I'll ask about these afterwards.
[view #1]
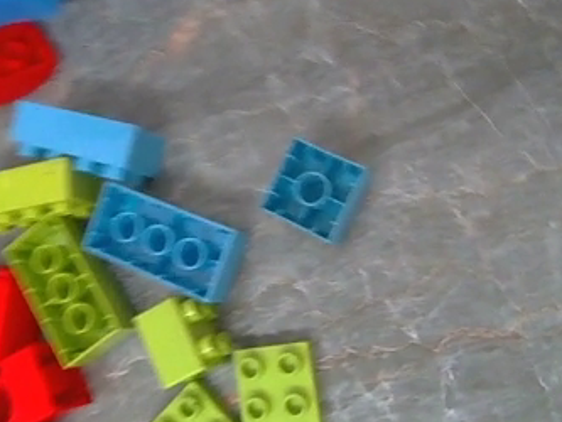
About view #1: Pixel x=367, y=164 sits 27.8 centimeters from the camera.
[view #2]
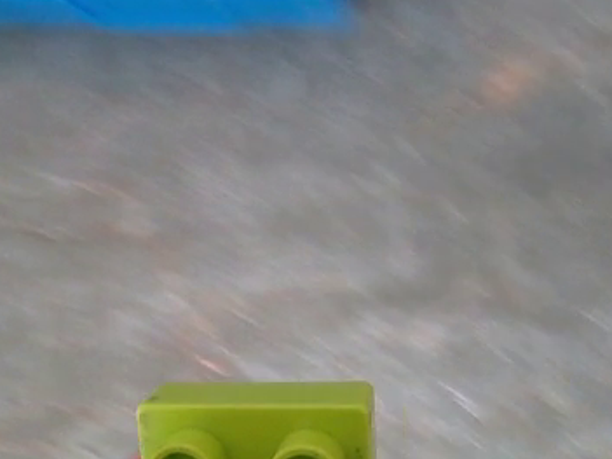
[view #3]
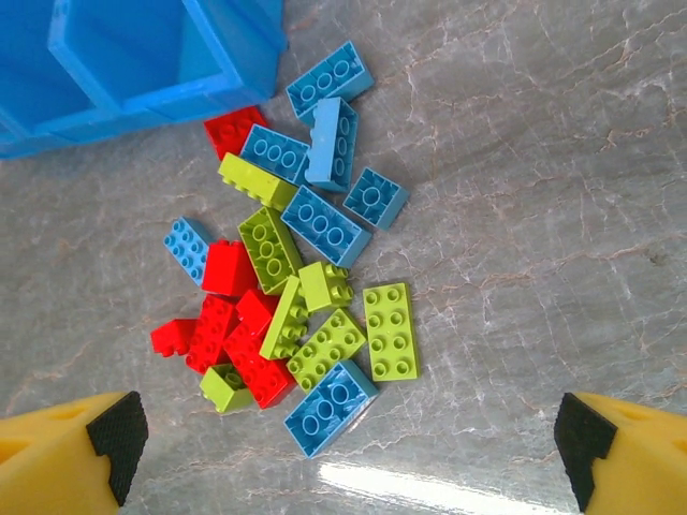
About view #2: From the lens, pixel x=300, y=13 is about 23.6 centimeters away.
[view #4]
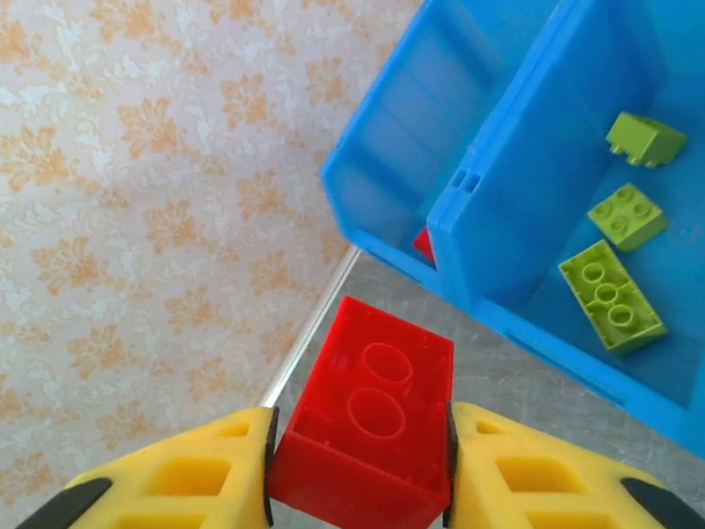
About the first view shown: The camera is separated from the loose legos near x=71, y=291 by 28.9 centimeters.
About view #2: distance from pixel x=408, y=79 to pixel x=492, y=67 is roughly 2.9 centimeters
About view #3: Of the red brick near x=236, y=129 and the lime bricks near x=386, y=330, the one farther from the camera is the red brick.
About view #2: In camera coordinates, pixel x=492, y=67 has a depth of 24.2 centimeters.
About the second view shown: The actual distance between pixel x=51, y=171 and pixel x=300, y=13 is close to 14.7 centimeters.
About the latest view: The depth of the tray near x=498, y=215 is 27.3 centimeters.
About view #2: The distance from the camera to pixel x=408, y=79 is 25.3 centimeters.
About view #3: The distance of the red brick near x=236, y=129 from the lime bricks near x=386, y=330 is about 21.7 centimeters.
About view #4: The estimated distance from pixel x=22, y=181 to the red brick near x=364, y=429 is 40.4 centimeters.
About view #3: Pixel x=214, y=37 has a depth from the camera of 29.1 centimeters.
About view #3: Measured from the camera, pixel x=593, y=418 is 8.0 centimeters away.
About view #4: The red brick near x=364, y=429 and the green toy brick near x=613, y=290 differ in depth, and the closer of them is the red brick.
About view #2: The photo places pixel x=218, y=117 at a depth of 28.2 centimeters.
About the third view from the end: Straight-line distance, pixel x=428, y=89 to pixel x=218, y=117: 8.6 centimeters.
